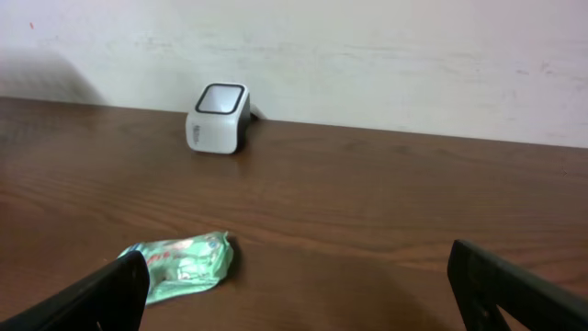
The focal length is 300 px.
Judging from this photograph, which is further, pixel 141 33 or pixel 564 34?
pixel 141 33

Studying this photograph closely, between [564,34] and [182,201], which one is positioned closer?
[182,201]

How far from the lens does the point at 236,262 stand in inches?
12.13

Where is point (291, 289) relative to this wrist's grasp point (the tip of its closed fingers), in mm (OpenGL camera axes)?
(1, -84, -188)

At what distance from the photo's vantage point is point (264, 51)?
573 millimetres

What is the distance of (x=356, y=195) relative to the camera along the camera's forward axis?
0.412 meters

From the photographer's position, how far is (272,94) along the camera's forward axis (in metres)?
0.612

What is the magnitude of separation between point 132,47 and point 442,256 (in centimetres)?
67.0

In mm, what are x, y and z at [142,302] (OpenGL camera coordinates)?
(-46, -43, -92)

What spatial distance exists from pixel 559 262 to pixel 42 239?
56.6 centimetres

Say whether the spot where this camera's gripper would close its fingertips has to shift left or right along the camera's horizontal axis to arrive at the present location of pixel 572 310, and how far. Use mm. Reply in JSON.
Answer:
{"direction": "right", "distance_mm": 53}

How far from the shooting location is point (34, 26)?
63.2cm

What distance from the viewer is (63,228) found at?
34.6cm

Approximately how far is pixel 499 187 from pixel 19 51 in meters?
0.991

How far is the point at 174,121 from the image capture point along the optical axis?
61.8 cm

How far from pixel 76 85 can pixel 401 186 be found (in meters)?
0.736

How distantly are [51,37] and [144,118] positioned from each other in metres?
0.268

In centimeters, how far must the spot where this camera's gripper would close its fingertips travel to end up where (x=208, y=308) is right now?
20.7

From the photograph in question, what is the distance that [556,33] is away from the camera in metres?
0.478

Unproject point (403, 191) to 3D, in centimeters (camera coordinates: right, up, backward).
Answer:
(16.0, -3.9, -42.3)

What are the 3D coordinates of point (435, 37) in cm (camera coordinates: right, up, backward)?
(24.9, 21.9, -50.9)

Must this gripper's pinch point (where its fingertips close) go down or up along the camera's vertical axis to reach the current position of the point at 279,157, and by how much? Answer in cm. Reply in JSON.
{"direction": "up", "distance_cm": 4.6}

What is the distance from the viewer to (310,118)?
62.2cm

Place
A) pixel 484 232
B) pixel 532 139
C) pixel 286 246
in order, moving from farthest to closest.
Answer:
pixel 532 139, pixel 484 232, pixel 286 246

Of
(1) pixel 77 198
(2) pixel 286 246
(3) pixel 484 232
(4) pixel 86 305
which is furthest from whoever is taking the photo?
(1) pixel 77 198

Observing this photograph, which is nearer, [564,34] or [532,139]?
[564,34]

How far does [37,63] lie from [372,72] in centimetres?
74.5
